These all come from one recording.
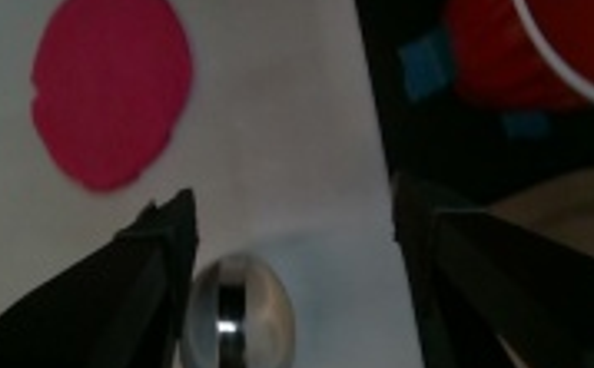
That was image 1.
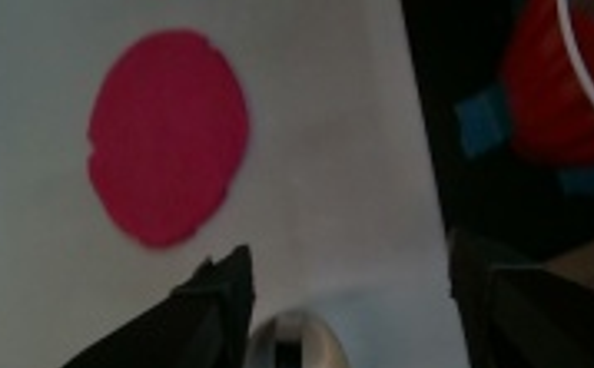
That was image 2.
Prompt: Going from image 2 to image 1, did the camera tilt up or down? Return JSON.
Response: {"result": "down"}

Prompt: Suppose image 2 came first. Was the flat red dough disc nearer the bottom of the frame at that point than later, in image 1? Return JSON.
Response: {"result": "yes"}

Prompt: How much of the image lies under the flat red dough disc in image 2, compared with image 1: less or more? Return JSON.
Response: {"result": "less"}

